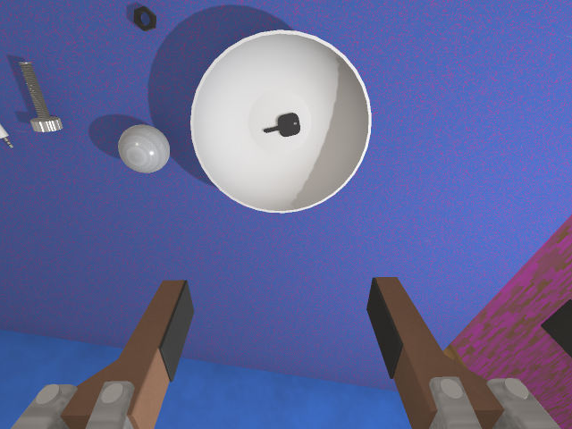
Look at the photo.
> Distance between the nut located at <138, 21> and the bowl located at <256, 105> please
(Unit: inches) No need to be exact. Tell me briefly.
Close to 6 inches.
> Between the bolt located at <39, 102> and the ball located at <144, 148>, what's the distance in inches? No need to be exact. Tell me briefly.
Straight line: 5 inches.
> Which would the camera see as farther away: the spot at <530, 140> or the nut located at <138, 21>? Answer in a sentence.
I think the spot at <530, 140>.
> What's the depth of the bowl located at <256, 105> in this frame in inches? No need to be exact. Tell me briefly.
14 inches from the camera.
> When you look at this picture and think about how far things are from the camera, which would you say is nearer, the spot at <508, 219> or the key located at <286, 125>? Answer in a sentence.
It's the key located at <286, 125>.
> Find the distance between the spot at <490, 105> and the key located at <286, 125>. (Unit: inches) No need to be exact. Tell me briefly.
Just about 10 inches.
> What's the z-distance of the bolt located at <39, 102> from the camera in inches? No need to be exact. Tell me briefly.
13 inches, roughly.
